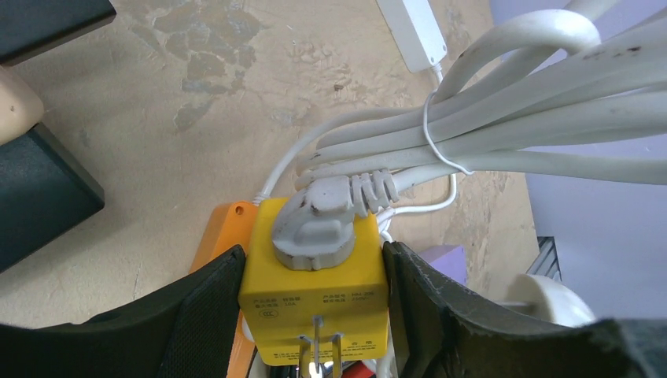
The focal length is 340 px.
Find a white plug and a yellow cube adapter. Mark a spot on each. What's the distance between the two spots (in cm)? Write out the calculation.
White plug: at (401, 20), depth ~ 37.4 cm
Yellow cube adapter: at (313, 311), depth ~ 13.0 cm
Offset in the image plane ~ 25.0 cm
Depth offset = 37.4 - 13.0 = 24.4 cm
Total distance = sqrt(offset in the image plane**2 + depth offset**2) = sqrt(25.0**2 + 24.4**2) = 34.9 cm
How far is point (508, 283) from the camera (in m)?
0.55
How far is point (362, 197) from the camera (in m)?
0.12
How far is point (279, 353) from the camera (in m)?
0.14
